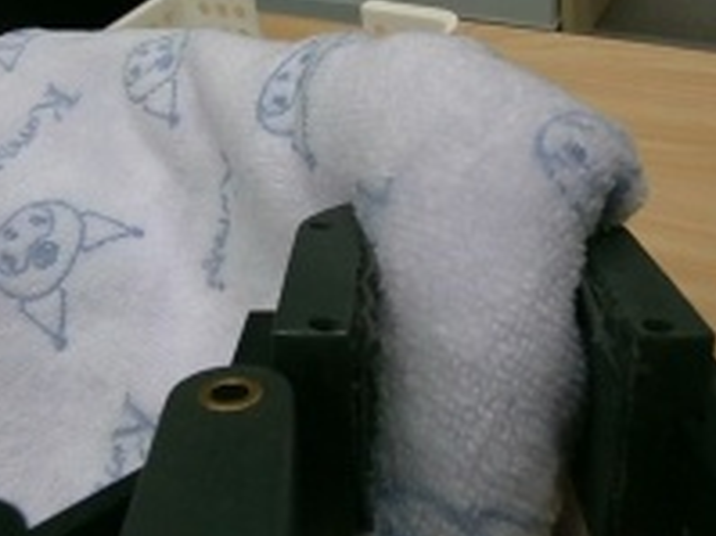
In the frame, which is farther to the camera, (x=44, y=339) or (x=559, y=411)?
(x=44, y=339)

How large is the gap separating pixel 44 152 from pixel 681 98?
40.0cm

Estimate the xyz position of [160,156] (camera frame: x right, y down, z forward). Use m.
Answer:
(-0.037, -0.021, 0.147)

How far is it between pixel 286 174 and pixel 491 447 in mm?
54

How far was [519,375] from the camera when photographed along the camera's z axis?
84mm

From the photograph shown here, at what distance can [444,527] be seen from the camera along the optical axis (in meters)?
0.082

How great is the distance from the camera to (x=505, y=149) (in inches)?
3.57

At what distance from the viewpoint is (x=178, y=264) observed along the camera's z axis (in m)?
0.134

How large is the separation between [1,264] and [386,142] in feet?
0.270

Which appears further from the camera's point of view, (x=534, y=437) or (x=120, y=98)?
(x=120, y=98)

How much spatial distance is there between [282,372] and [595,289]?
0.117 feet

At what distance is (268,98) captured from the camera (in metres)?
0.126

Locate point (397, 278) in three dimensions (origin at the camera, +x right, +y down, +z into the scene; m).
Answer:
(0.005, 0.001, 0.091)

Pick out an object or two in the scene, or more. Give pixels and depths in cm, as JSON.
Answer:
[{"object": "towel", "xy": [37, 235], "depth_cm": 14.4}]

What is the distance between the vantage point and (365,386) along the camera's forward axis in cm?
8.4

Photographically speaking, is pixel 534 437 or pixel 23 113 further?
pixel 23 113

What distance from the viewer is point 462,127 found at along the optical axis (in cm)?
9.4

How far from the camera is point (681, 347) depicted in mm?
74
